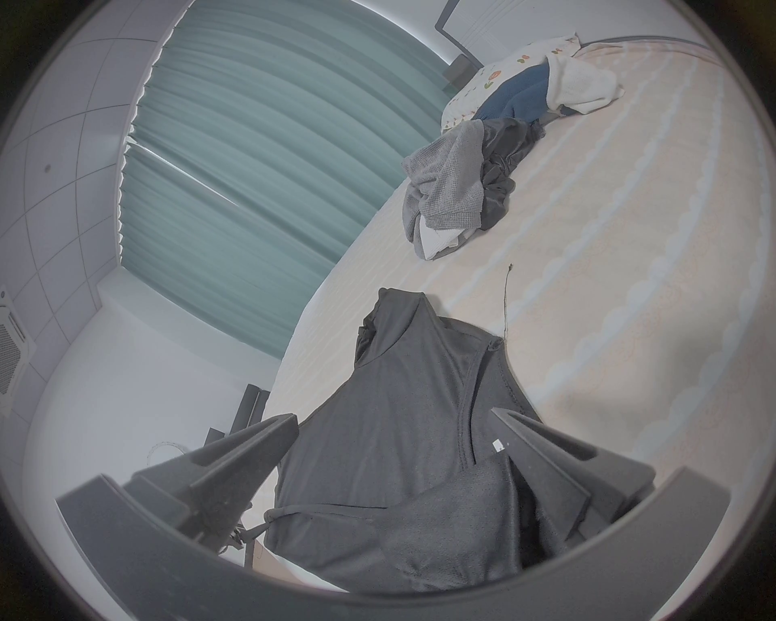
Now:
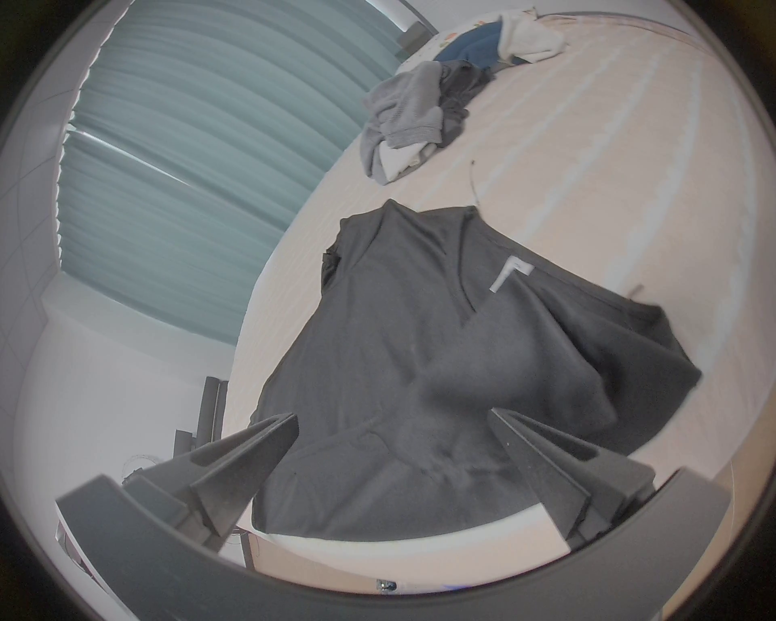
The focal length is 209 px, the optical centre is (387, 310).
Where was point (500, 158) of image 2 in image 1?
[541, 270]
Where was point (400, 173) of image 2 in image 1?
[438, 253]
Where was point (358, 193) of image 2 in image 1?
[399, 257]
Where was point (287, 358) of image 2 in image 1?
[319, 413]
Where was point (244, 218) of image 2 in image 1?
[299, 247]
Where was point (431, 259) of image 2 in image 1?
[449, 383]
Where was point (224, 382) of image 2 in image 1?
[264, 392]
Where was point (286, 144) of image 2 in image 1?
[339, 180]
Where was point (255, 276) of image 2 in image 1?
[305, 299]
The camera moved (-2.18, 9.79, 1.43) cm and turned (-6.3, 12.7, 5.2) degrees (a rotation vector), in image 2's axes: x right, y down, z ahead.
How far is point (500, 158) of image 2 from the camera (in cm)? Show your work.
Match in image 1: (541, 270)
Lens distortion: too large to triangulate
Estimated depth ≈ 18.6 cm
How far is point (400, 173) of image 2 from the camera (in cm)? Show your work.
Match in image 1: (438, 253)
Lens distortion: too large to triangulate
Estimated depth ≈ 32.5 cm
